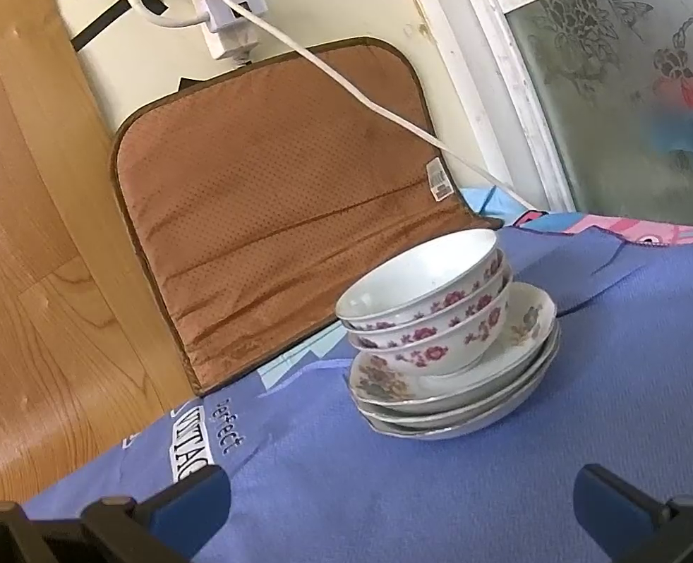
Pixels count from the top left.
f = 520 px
In camera coordinates, the point at x=389, y=49 has a depth of 62.7 centimetres.
From the viewpoint of this photo, the point at x=325, y=286 is 59.4 centimetres away.
Comparing how far the point at x=478, y=394 and the point at x=182, y=75 are from the camera, the farther is the point at x=182, y=75.
